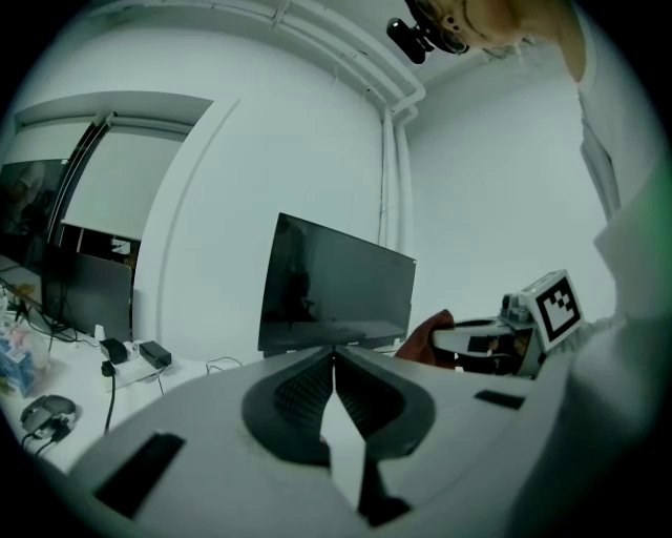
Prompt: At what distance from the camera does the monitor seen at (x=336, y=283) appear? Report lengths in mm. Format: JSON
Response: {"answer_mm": 477}

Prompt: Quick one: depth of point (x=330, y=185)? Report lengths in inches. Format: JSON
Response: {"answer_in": 30.6}

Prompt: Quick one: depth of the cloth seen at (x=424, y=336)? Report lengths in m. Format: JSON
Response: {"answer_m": 0.185}

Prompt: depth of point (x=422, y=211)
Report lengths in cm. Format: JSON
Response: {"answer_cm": 109.1}

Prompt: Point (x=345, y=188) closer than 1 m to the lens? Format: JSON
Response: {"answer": true}

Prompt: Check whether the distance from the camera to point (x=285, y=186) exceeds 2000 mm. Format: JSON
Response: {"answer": false}

